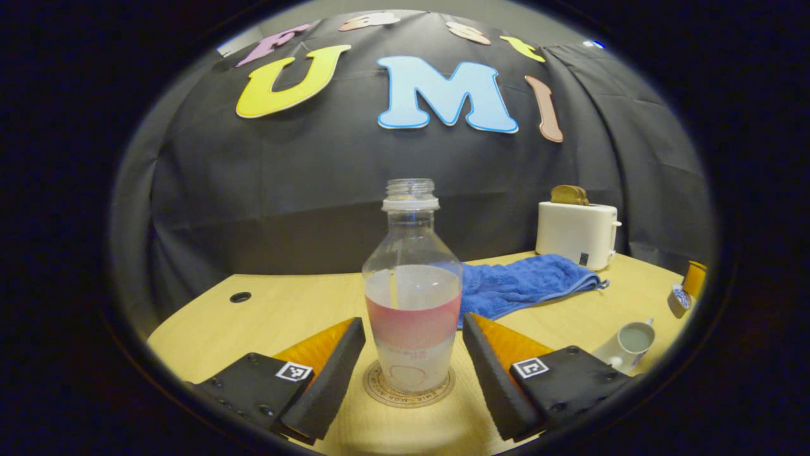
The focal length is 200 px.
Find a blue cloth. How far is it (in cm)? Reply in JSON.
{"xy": [502, 289], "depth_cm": 30.9}
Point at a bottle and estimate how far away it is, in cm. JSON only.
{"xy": [412, 268], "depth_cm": 10.0}
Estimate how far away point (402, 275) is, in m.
0.10
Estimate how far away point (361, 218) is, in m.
0.44
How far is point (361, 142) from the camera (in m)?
0.40
